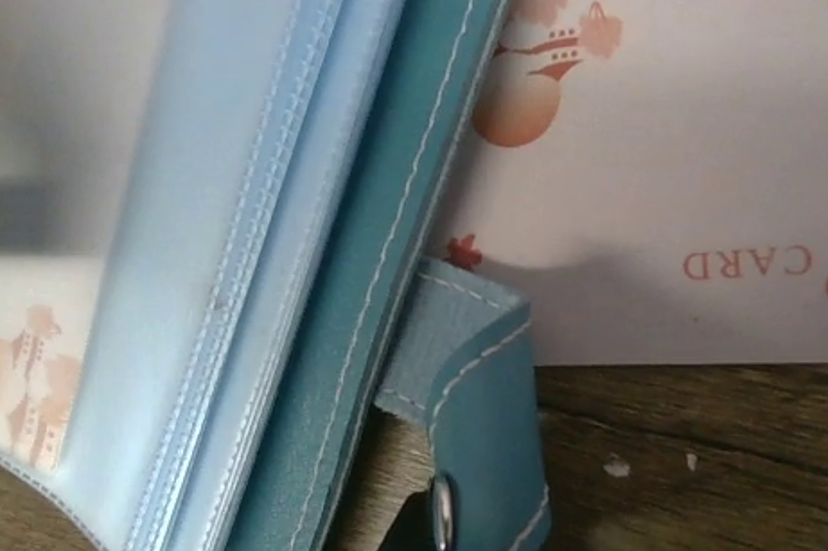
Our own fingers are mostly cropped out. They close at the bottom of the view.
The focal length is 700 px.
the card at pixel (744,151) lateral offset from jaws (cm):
right 3
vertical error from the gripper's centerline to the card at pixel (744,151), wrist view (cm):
up 5
